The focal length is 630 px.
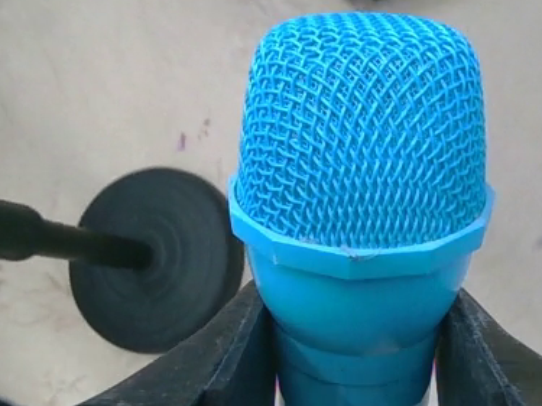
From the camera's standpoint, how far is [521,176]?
12.44 inches

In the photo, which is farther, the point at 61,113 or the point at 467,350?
the point at 61,113

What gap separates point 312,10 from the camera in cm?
38.1

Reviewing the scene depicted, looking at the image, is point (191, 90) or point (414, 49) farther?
point (191, 90)

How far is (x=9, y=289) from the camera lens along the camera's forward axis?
1.401 ft

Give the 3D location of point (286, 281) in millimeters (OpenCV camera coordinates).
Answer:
(3, 13, 106)

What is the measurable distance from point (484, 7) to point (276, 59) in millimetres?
282

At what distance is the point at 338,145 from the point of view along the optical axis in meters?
0.097

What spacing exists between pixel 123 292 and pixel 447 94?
308mm

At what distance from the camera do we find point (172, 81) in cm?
41.0

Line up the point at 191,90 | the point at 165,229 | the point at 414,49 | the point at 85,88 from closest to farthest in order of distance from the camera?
the point at 414,49
the point at 165,229
the point at 191,90
the point at 85,88

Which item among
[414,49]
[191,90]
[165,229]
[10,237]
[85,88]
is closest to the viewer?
[414,49]

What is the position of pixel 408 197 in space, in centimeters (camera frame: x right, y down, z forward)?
(2.2, -0.1, 9.7)

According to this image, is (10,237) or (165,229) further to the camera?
(165,229)

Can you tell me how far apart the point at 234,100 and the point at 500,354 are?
0.315m

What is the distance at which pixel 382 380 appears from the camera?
0.379ft

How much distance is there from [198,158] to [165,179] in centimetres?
2.6

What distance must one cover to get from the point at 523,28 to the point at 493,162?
78mm

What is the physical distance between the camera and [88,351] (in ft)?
1.299

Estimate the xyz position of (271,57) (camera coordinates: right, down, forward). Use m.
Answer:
(0.000, -0.023, 0.102)

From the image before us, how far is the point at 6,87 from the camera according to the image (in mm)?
460

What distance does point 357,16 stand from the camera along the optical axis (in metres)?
0.103
